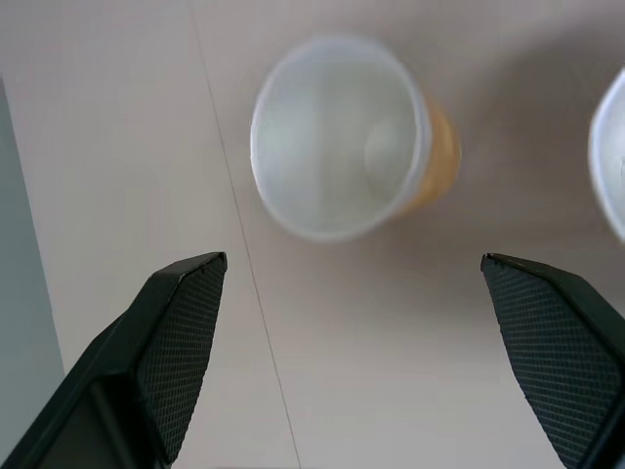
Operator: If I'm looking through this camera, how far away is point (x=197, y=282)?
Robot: 8.3 cm
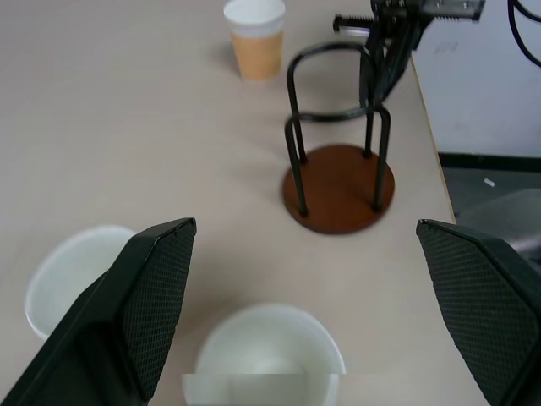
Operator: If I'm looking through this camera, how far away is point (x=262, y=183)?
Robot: 34.1 cm
